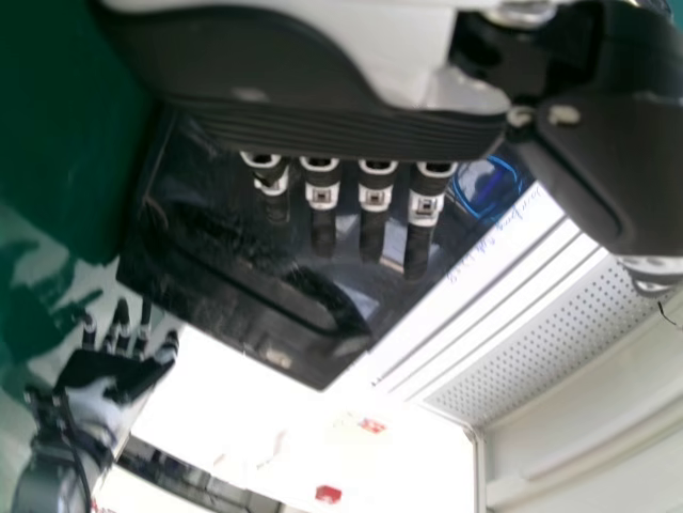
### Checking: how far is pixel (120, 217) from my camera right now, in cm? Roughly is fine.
Close to 29 centimetres.

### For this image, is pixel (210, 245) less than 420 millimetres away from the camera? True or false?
true

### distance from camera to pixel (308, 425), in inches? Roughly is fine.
That's 40 inches.

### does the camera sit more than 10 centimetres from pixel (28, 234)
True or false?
true

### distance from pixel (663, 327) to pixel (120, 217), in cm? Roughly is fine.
The distance is about 88 centimetres.

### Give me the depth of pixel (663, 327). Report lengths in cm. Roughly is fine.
66 centimetres.

